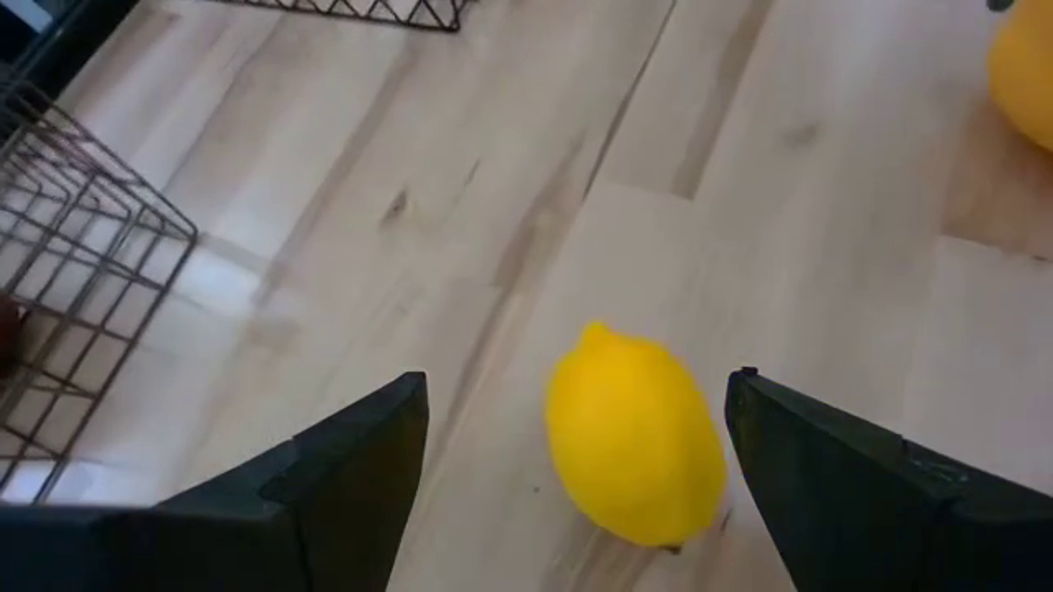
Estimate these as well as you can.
**Question:** I'd like to know the width of the yellow lemon.
**Answer:** 1.9in

